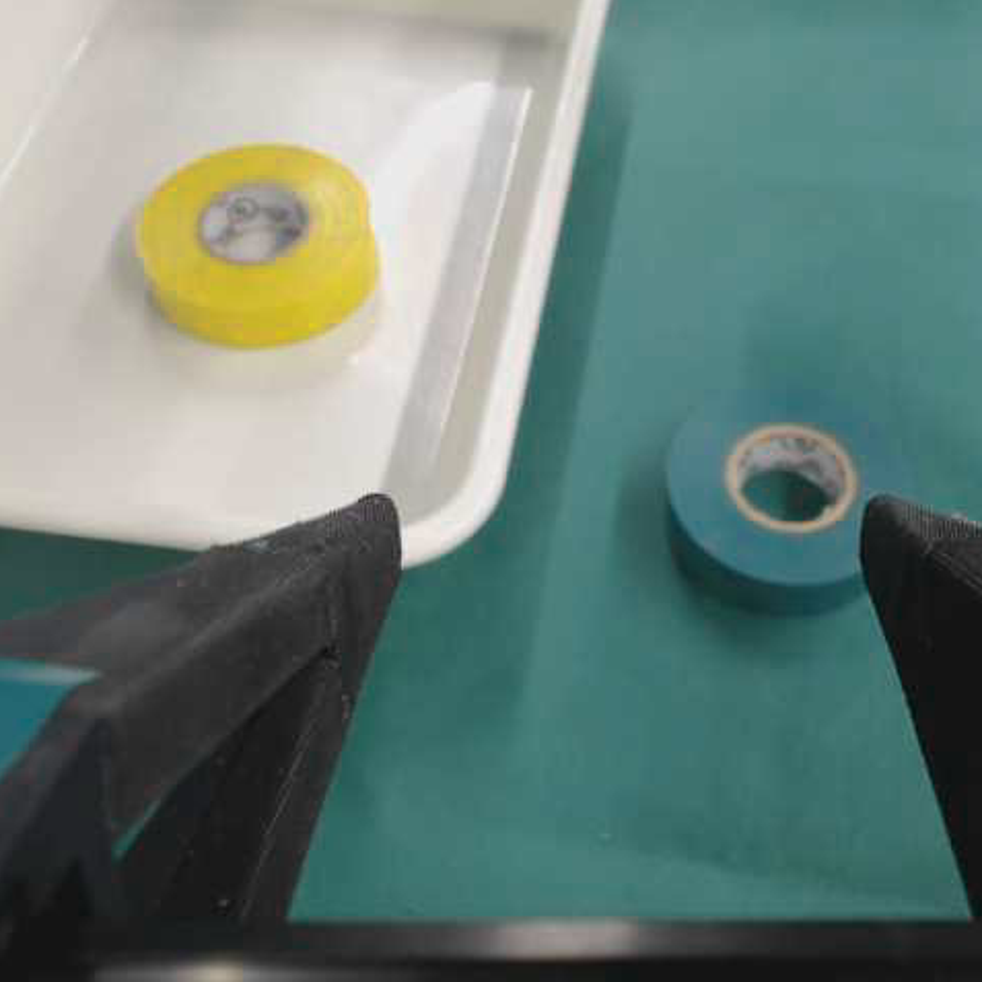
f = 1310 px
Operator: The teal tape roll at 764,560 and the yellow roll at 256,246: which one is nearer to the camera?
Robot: It's the teal tape roll.
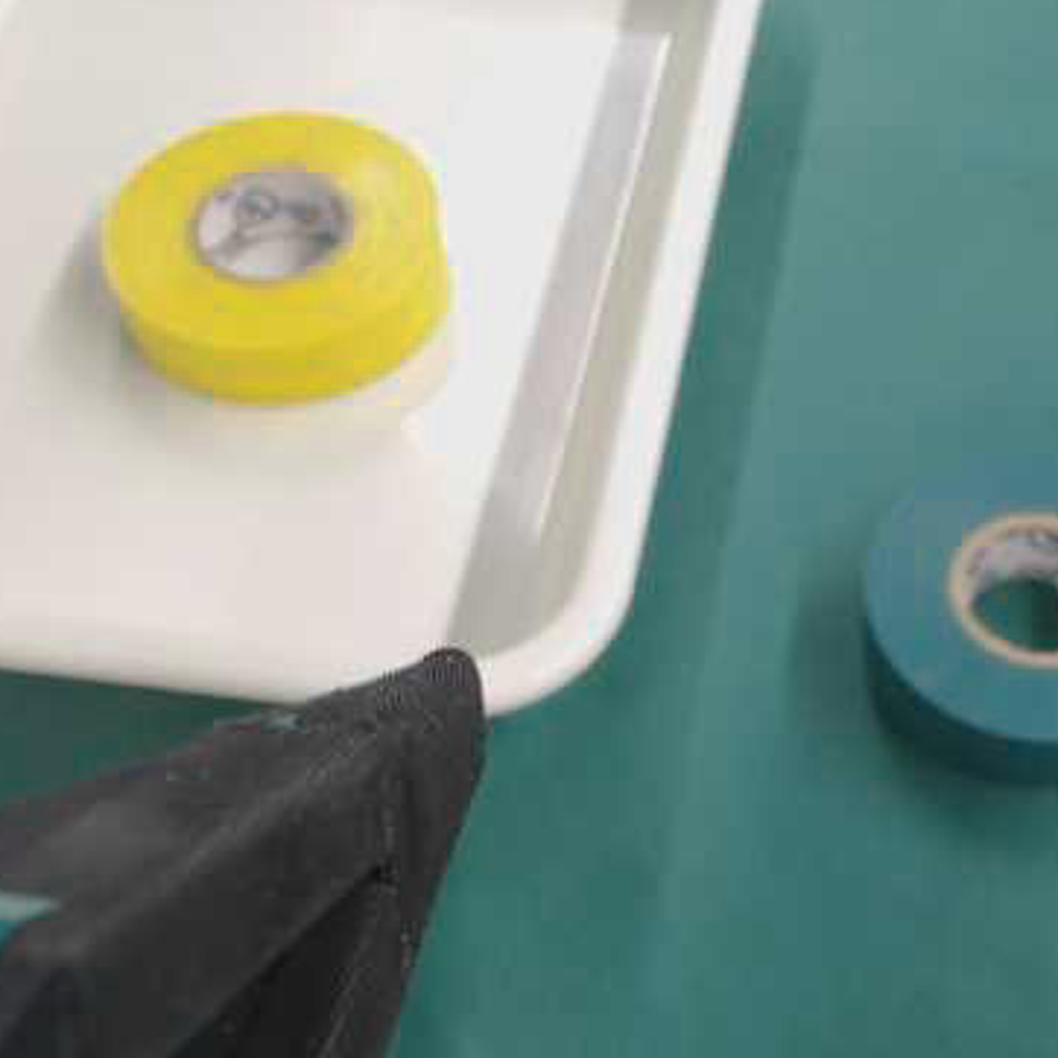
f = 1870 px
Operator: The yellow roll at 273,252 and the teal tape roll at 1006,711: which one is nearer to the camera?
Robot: It's the teal tape roll.
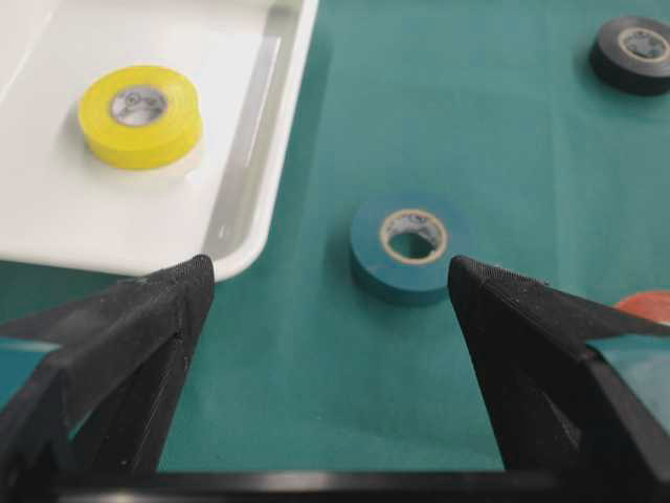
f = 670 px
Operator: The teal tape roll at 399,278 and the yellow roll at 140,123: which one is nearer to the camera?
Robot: It's the teal tape roll.
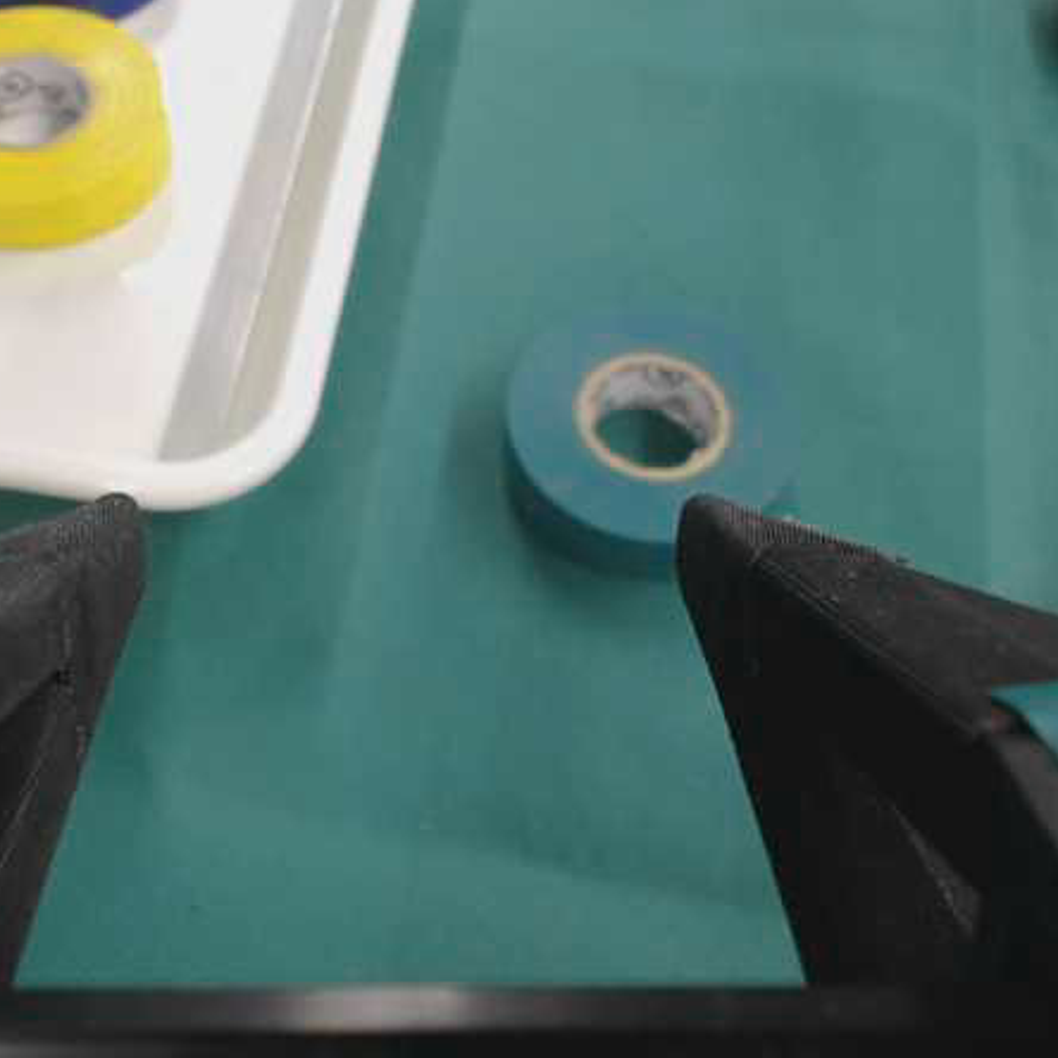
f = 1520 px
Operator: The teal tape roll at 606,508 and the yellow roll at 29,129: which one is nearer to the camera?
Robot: It's the teal tape roll.
